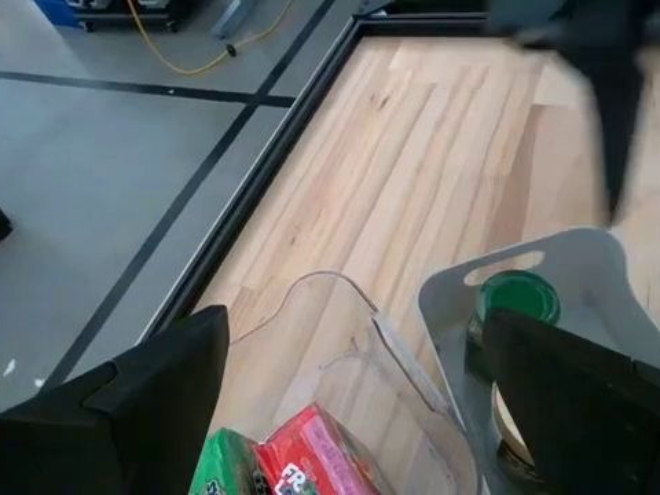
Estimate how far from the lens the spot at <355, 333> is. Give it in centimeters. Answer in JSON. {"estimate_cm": 38.8}
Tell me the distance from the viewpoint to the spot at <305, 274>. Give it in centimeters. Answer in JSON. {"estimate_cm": 43.5}
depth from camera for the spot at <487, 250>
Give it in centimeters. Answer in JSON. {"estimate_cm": 40.1}
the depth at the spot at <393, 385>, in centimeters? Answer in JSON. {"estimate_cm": 35.5}
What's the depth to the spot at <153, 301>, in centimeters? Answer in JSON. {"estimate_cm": 156.3}
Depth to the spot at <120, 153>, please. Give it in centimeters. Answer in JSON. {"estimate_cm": 213.9}
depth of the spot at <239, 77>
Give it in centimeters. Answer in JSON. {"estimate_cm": 225.5}
